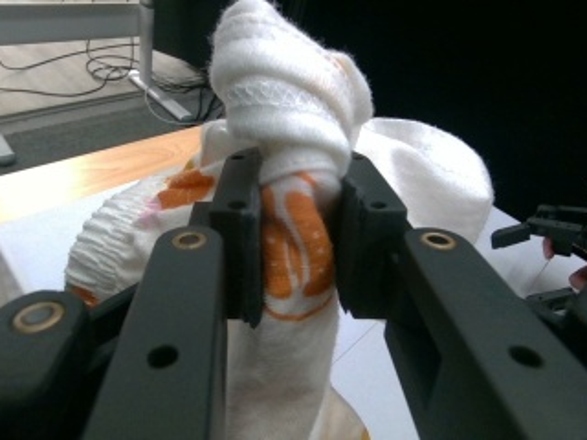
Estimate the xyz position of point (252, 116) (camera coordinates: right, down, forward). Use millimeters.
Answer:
(-10, -24, 93)

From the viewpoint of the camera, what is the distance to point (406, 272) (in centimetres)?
8.0

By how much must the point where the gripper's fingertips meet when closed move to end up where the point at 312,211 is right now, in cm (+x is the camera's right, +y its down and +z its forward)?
(0.8, 0.3, -1.3)

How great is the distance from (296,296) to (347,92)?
0.173 feet

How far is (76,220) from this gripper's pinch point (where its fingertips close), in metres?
0.36

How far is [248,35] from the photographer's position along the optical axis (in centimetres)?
9.4

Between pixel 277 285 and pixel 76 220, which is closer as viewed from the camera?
pixel 277 285

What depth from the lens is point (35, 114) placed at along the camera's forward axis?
1.60 m

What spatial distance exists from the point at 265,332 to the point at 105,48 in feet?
8.22

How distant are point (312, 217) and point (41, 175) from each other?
47.0 cm

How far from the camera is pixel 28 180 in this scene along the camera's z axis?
43.6 centimetres

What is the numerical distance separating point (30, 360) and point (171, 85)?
2282mm

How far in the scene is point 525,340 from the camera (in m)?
0.06

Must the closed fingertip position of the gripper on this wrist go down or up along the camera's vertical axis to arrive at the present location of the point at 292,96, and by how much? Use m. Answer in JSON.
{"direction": "up", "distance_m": 0.025}

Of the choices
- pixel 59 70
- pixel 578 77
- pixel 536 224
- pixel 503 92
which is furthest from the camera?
pixel 59 70

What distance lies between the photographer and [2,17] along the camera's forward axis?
4.408ft

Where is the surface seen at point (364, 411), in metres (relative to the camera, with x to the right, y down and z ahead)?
(0.056, 0.155, 0.325)

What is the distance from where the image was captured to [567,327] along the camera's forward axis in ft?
0.22

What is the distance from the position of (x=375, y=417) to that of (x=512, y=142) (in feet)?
2.56

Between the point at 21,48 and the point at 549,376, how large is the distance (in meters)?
2.59

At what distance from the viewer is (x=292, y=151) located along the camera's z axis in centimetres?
9.5

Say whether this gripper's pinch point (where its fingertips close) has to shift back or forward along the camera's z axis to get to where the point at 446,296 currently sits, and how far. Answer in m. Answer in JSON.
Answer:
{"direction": "back", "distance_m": 0.041}

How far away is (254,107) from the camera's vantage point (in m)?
0.09

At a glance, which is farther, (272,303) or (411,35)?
(411,35)

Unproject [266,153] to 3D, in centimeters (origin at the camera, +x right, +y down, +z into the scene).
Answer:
(-0.7, -1.6, 9.8)

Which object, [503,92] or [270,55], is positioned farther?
[503,92]

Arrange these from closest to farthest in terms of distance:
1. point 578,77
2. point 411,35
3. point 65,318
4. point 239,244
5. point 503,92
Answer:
point 65,318 → point 239,244 → point 578,77 → point 503,92 → point 411,35
